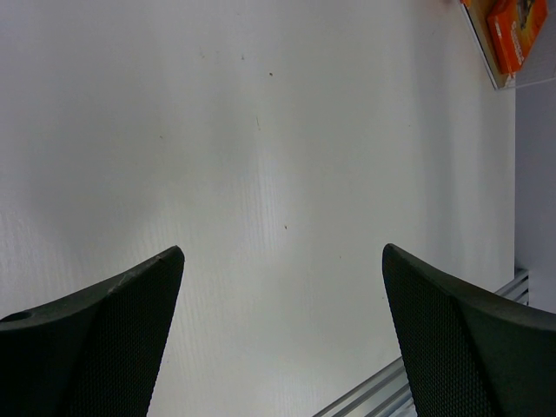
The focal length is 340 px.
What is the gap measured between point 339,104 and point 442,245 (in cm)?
27.9

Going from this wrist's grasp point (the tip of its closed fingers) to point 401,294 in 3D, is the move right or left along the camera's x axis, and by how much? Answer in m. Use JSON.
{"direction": "right", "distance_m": 0.045}

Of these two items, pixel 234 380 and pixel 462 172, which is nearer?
pixel 234 380

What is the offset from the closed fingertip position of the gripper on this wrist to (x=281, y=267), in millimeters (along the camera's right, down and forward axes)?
(0, 35, 169)

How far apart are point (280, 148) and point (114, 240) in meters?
0.16

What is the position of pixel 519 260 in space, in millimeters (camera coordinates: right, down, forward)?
(508, 108, 724)

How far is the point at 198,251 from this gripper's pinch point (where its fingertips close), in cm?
13.5

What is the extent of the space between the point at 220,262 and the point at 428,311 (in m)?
0.20

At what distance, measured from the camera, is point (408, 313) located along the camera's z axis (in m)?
0.12

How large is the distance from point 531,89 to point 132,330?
0.81 metres

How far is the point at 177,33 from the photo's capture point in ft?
0.81

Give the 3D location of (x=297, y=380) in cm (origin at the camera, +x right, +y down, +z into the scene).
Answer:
(1.5, 17.0, 33.9)

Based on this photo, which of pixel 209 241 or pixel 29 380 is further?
pixel 209 241

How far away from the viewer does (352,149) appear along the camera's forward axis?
36.6 cm

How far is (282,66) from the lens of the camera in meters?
0.30

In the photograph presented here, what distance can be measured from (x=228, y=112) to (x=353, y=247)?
7.82 inches

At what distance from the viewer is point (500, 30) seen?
1.638 ft

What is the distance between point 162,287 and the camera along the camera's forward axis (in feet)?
0.40

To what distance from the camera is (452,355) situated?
0.09 metres

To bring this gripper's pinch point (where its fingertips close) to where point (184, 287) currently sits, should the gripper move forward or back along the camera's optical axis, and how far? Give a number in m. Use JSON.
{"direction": "forward", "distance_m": 0.113}

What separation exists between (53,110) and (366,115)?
0.29 metres

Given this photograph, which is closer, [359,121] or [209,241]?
[209,241]

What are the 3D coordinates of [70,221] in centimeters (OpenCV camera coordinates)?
(-13.5, 0.8, 21.4)

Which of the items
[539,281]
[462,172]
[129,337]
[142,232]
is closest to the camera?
[129,337]

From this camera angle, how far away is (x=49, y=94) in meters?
0.20

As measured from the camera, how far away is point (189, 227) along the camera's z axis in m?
0.26

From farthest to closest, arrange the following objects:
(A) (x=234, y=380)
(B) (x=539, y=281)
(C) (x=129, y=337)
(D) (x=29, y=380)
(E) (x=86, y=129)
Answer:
(B) (x=539, y=281), (A) (x=234, y=380), (E) (x=86, y=129), (C) (x=129, y=337), (D) (x=29, y=380)
